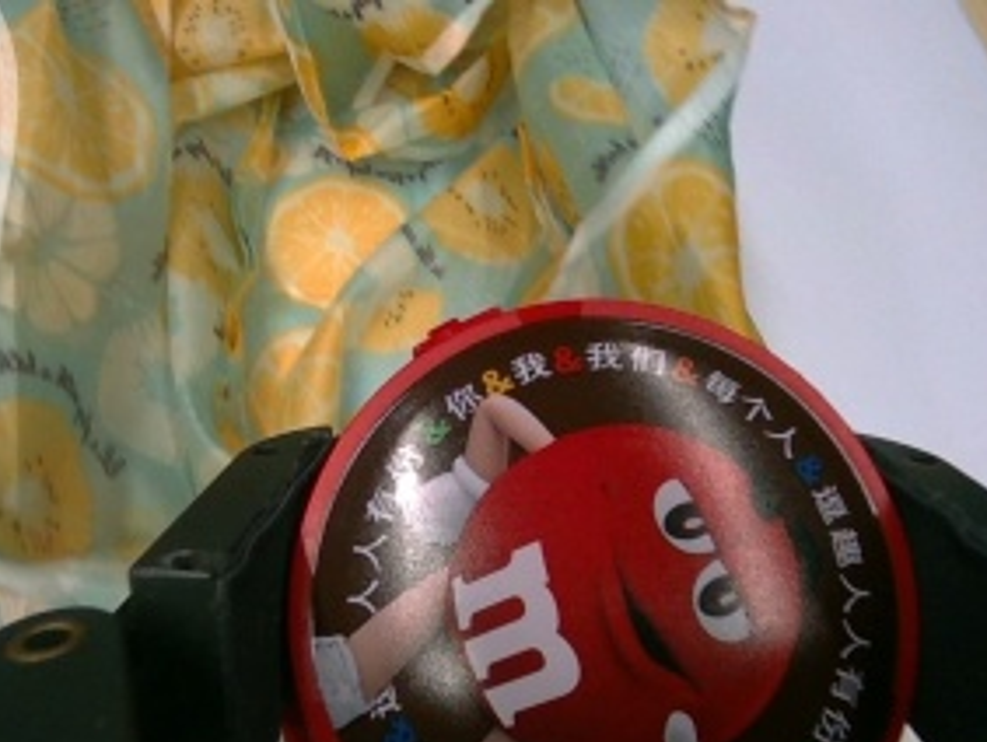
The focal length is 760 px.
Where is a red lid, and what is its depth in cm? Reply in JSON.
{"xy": [603, 589], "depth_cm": 7.5}
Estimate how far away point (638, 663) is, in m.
0.074
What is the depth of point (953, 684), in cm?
7.2
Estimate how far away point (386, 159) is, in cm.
27.0
